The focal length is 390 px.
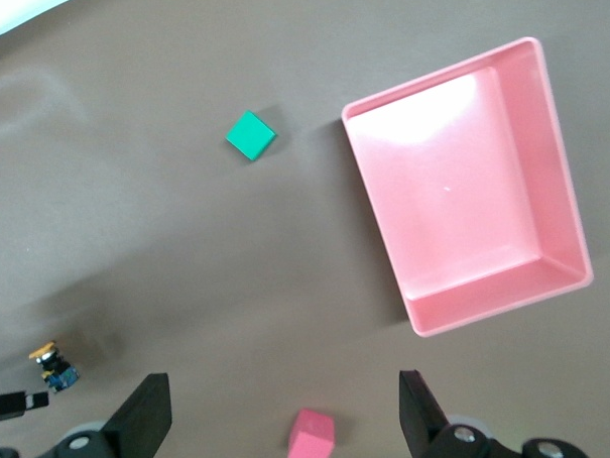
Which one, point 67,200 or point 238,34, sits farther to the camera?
point 67,200

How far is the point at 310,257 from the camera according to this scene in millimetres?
616

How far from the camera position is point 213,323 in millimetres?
647

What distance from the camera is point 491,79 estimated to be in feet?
1.791

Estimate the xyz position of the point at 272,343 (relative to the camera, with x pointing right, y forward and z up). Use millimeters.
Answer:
(-54, 650, -191)

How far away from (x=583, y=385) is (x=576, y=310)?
141 mm

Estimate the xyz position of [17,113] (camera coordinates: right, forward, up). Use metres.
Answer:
(-0.431, 0.589, 0.173)

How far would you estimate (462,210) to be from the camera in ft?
1.928

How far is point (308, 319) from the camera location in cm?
63.8

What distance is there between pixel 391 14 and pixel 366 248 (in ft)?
1.098

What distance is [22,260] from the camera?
25.11 inches

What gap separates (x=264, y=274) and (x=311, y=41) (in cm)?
35.2

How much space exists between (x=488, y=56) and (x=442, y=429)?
48.0 centimetres

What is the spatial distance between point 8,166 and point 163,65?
11.60 inches

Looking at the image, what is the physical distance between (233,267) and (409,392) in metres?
0.517

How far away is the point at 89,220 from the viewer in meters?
0.619

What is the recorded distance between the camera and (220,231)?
0.614 meters

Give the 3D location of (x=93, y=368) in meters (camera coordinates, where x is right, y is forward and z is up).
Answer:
(-0.368, 0.675, -0.243)

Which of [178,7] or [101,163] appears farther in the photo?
[101,163]

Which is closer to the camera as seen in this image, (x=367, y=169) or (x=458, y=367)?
(x=367, y=169)

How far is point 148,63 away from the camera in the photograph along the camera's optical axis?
0.565 metres
